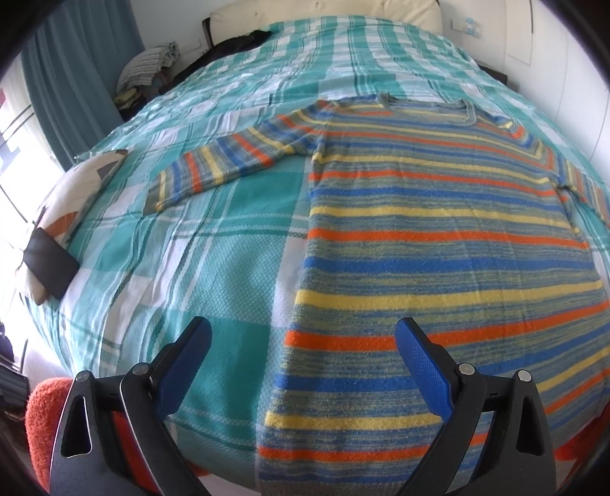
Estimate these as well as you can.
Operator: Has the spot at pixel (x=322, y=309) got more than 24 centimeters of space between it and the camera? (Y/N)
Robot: N
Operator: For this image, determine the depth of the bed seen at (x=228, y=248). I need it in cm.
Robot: 20.2
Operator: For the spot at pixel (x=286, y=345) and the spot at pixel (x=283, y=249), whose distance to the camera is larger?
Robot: spot at pixel (x=283, y=249)
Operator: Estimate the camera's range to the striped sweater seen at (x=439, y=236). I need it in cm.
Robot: 17.2
